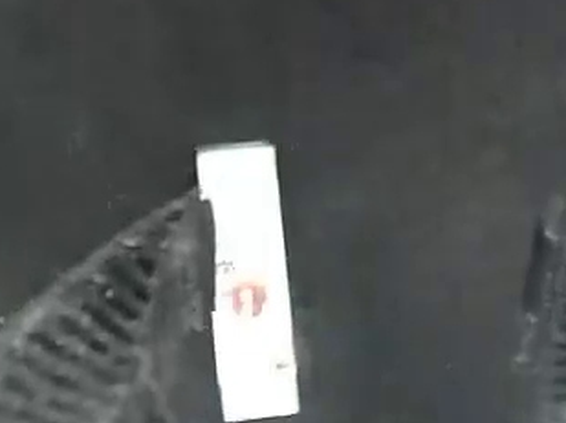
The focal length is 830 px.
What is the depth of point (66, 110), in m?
0.190
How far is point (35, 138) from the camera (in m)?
0.190
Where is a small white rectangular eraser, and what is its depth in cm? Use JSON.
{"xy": [250, 282], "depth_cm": 18.9}
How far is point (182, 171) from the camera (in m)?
0.194
